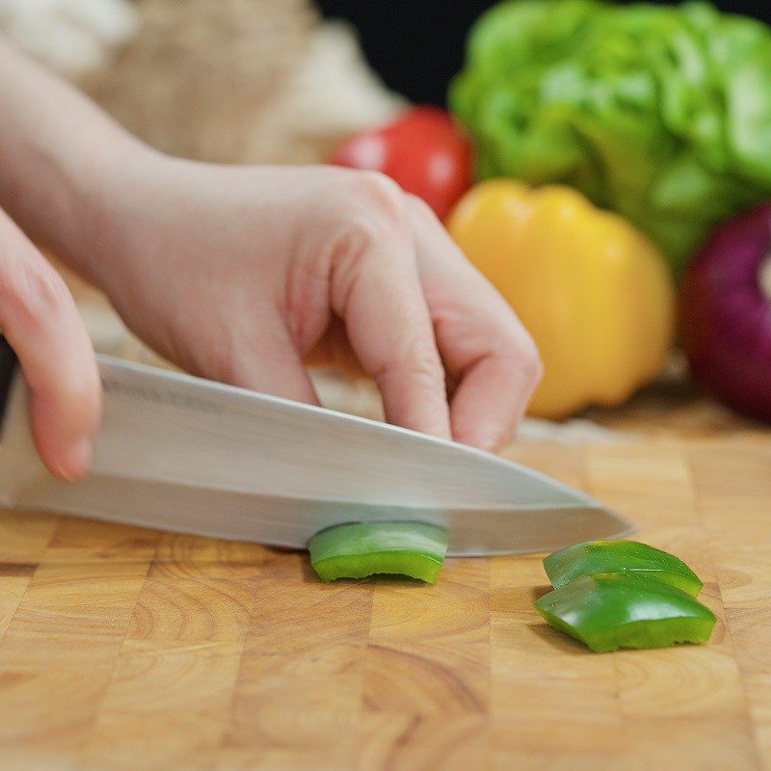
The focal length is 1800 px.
- the yellow bell pepper vs the sliced green pepper piece at column 625, row 612 nearer: The sliced green pepper piece.
- nearer item, the point at column 126, row 623 vs the point at column 630, row 103: The point at column 126, row 623.
- Euclidean the yellow bell pepper at column 571, row 289–the sliced green pepper piece at column 625, row 612: 23.1 centimetres.
- the red tomato distance from lens: 71.9 centimetres.
- sensor-to-point at column 472, row 433 distance: 49.2 centimetres.
- depth of the point at column 754, row 236: 63.7 centimetres.
